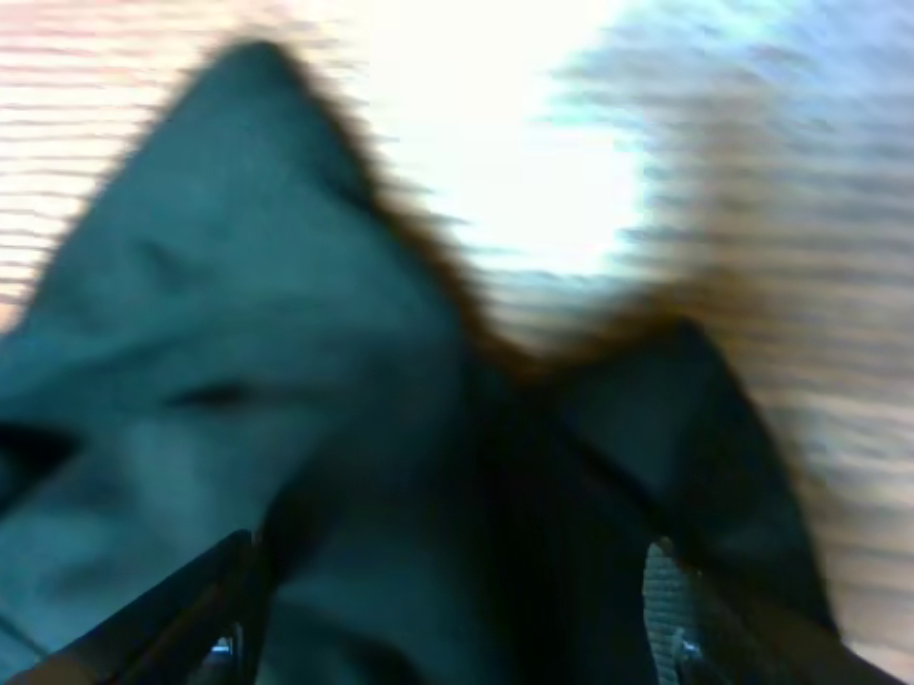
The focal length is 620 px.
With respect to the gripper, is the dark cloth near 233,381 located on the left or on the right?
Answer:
From what I can see, left.
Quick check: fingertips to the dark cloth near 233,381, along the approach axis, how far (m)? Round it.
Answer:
I'd say 0.04 m.
